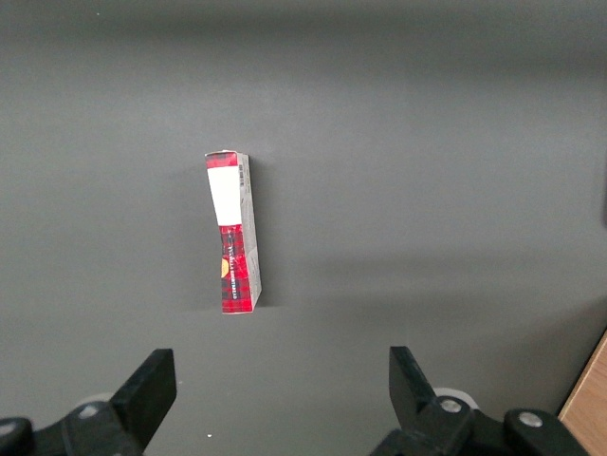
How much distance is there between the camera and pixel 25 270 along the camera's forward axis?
0.548 metres

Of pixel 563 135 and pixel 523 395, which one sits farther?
pixel 523 395

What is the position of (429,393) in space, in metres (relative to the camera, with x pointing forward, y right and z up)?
(0.105, 0.035, -0.046)

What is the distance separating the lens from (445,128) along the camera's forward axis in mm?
512

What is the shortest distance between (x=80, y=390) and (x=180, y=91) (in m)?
0.501

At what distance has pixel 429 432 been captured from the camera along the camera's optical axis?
0.281 feet

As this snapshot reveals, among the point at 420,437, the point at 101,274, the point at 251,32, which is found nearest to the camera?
the point at 420,437

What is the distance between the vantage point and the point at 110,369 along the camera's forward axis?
1.914ft

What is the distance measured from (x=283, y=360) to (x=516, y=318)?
0.367 metres

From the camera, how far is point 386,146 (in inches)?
20.35

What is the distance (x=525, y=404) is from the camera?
0.613 m

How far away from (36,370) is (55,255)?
198mm

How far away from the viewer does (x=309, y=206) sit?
20.99 inches

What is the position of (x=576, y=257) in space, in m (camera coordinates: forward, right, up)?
(0.548, 0.405, -0.037)

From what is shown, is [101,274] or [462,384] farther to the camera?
[462,384]

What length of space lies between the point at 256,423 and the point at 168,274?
0.935 feet

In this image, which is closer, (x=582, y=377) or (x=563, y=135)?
(x=563, y=135)

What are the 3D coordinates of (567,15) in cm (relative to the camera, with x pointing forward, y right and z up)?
(48.4, 34.5, 28.6)

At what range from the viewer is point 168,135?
513 mm

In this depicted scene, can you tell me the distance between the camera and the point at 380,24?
48.5 centimetres

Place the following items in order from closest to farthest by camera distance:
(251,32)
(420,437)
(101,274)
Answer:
(420,437), (251,32), (101,274)

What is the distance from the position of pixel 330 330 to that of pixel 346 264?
0.353 ft

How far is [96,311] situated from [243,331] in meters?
0.227
